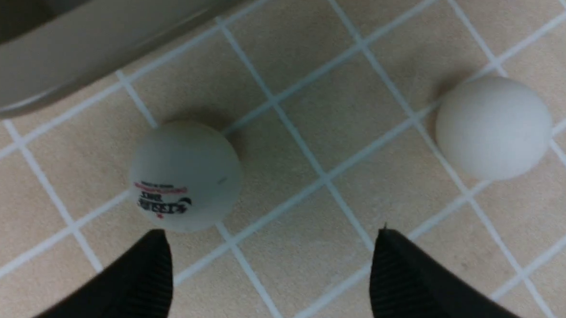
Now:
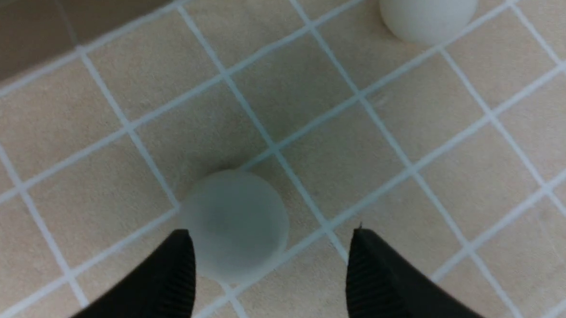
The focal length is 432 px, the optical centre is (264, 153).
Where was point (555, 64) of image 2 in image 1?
out of view
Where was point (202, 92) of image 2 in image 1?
[424, 10]
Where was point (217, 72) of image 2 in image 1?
out of view
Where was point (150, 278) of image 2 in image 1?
on the gripper
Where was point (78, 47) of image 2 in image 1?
out of view
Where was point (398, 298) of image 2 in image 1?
on the gripper
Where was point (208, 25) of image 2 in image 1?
out of view
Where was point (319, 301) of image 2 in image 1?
[545, 201]
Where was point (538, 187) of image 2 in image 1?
out of view
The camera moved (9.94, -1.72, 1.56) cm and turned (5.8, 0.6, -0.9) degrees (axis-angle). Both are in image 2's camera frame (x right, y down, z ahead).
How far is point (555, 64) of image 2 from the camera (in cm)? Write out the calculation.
Match in image 1: out of view, so can't triangulate
Depth by eye ≈ 21.7 cm
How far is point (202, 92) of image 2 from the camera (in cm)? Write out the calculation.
Match in image 1: (424, 10)
Lens distortion: small
With the camera's turn undone = (424, 10) rotated by (-5.8, -0.6, 0.9) degrees = (416, 60)
Disparity in x = 416 - 202 = 214 px
Pixels from centre = 416 - 264 = 152 px
Depth = (focal length × move right - pixels from centre × move ahead) / disparity = (432 × 9.94 - 152 × 1.56) / 214 = (4294.08 - 237.12) / 214 = 4056.96 / 214 = 19.0 cm
